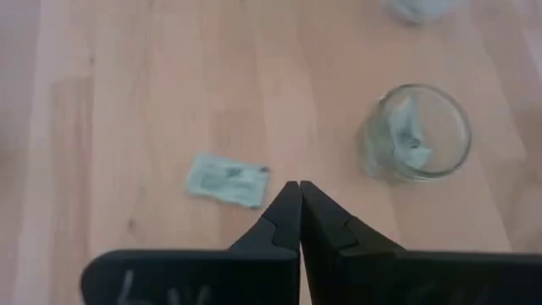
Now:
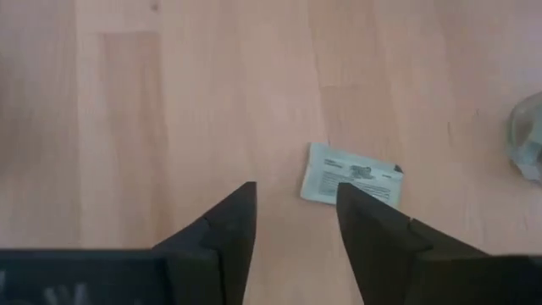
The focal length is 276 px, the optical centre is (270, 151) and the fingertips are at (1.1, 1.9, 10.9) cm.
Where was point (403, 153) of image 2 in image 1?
[271, 158]
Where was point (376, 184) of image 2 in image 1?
[246, 181]
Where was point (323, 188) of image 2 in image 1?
[204, 185]
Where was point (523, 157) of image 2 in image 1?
[369, 158]
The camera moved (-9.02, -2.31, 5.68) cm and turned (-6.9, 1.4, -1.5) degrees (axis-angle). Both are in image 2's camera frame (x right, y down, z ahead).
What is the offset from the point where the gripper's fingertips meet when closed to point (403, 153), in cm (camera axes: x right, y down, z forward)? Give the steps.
In image 1: (271, 158)
Lens distortion: small
With the camera's turn undone = (271, 158) rotated by (6.9, -1.4, 1.5) degrees = (264, 125)
Shift in x = 264 - 403 = -139 px
Pixels from centre = 264 - 270 = -6 px
Depth = (focal length * move right - pixels from centre * move ahead) / shift = (276 * (-9.02) - (-6) * 5.68) / (-139) = (-2489.52 - (-34.08)) / (-139) = -2455.44 / (-139) = 17.7 cm
Right of the camera = (x - centre x) * depth / focal length = (403 - 270) * 17.7 / 276 = 8.5 cm
Down from the camera = (y - centre y) * depth / focal length = (153 - 151) * 17.7 / 276 = 0.1 cm
From the fingertips = (right, down, depth) - fingertips = (8.5, 0.1, 17.7) - (1.1, 1.9, 10.9) = (7.4, -1.8, 6.8) cm
Would closing now pinch that exact spot? no
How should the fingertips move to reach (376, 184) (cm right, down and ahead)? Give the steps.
In image 1: (246, 181)
Lens distortion: small
With the camera's turn undone = (246, 181) rotated by (6.9, -1.4, 1.5) degrees = (239, 147)
Shift in x = 239 - 376 = -137 px
Pixels from centre = 239 - 270 = -31 px
Depth = (focal length * move right - pixels from centre * move ahead) / shift = (276 * (-9.02) - (-31) * 5.68) / (-137) = (-2489.52 - (-176.08)) / (-137) = -2313.44 / (-137) = 16.9 cm
Right of the camera = (x - centre x) * depth / focal length = (376 - 270) * 16.9 / 276 = 6.5 cm
Down from the camera = (y - centre y) * depth / focal length = (184 - 151) * 16.9 / 276 = 2.0 cm
From the fingertips = (right, down, depth) - fingertips = (6.5, 2.0, 16.9) - (1.1, 1.9, 10.9) = (5.4, 0.1, 6.0) cm
Would closing now pinch that exact spot? no
